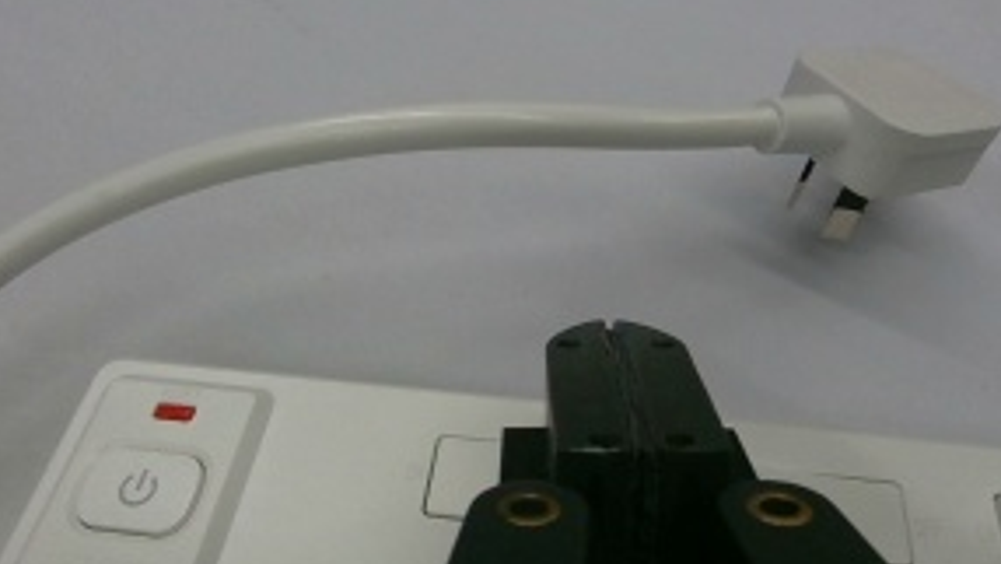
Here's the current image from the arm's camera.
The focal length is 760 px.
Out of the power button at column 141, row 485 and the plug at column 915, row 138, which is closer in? power button
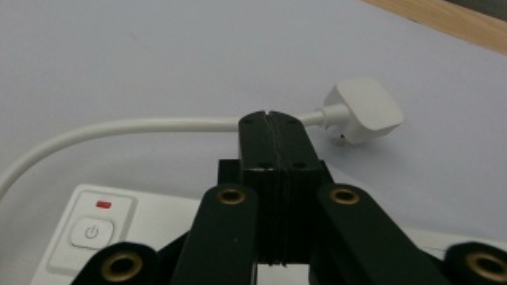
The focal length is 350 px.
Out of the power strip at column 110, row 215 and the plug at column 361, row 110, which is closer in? power strip
